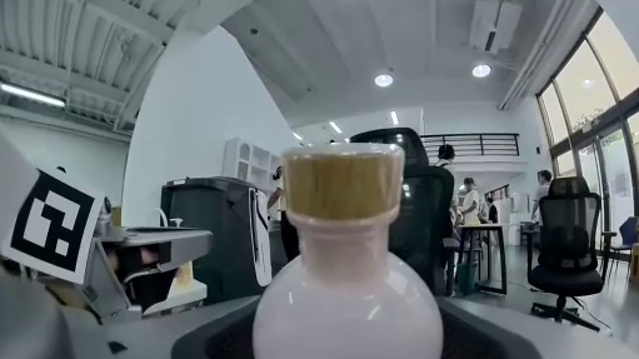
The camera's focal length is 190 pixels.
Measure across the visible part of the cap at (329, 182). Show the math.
Physical span ≈ 3.4 cm
Edge pixels: (284, 182), (402, 182)
Span in the image = 402 - 284 = 118 px
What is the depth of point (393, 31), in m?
4.027
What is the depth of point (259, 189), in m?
1.417
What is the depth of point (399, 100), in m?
6.002
